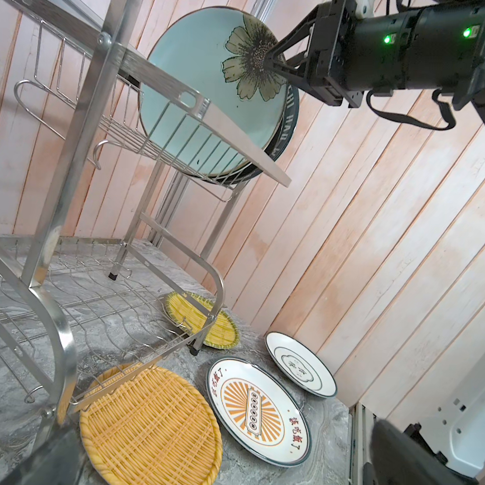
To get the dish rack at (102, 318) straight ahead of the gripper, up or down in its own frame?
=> down
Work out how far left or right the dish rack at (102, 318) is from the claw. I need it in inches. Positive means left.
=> 7.8
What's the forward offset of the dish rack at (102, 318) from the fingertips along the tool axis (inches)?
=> 13.8
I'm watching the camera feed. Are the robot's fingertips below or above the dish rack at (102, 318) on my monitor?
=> below
